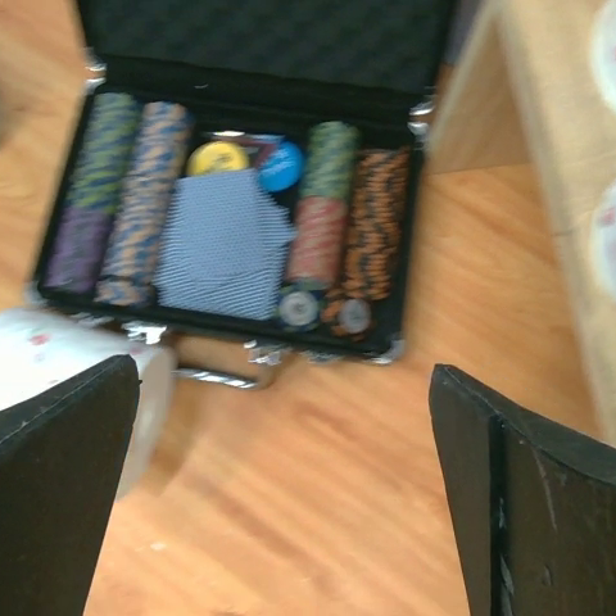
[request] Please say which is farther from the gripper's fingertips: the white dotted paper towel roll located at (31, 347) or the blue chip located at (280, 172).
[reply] the blue chip
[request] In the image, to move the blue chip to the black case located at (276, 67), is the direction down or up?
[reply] up
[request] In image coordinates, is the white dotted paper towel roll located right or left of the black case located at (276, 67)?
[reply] left
